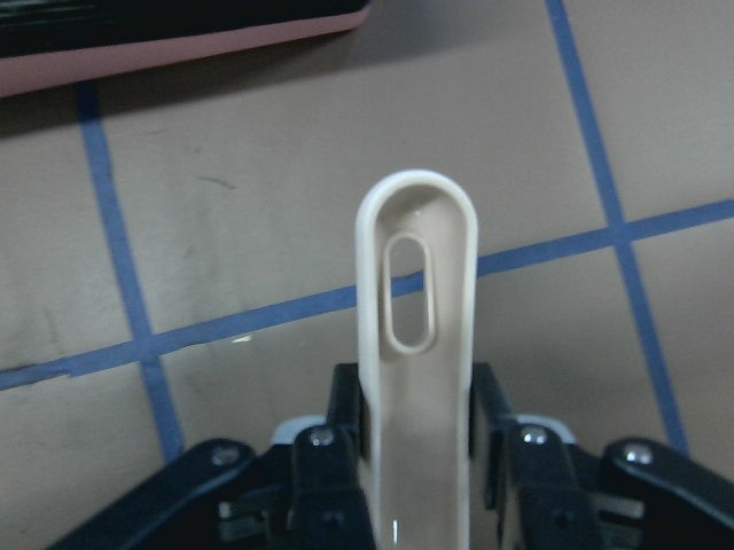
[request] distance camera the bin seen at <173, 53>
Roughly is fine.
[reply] The bin seen at <173, 53> sits about 9 in away.
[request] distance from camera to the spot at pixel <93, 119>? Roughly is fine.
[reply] 10 in, roughly.
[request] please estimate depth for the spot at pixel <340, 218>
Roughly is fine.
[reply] Close to 10 in.
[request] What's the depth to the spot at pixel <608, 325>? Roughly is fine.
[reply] Roughly 10 in.
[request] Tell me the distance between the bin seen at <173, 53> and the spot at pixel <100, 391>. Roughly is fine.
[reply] Straight line: 6 in.
